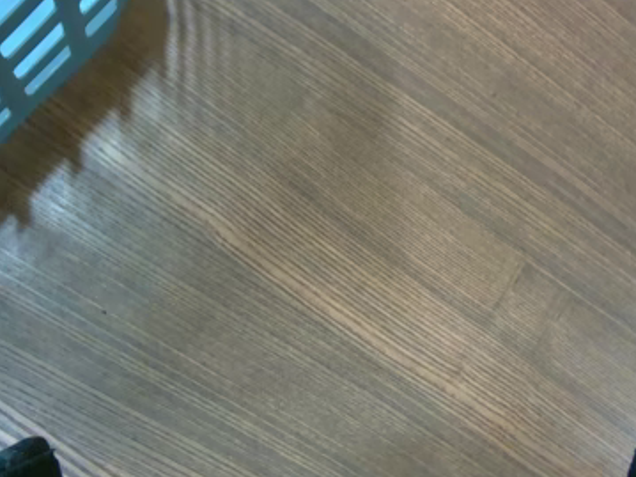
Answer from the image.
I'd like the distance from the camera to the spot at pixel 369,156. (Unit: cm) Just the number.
33.4
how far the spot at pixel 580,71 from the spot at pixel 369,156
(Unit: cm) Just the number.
15.9
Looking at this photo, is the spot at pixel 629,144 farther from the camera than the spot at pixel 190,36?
yes
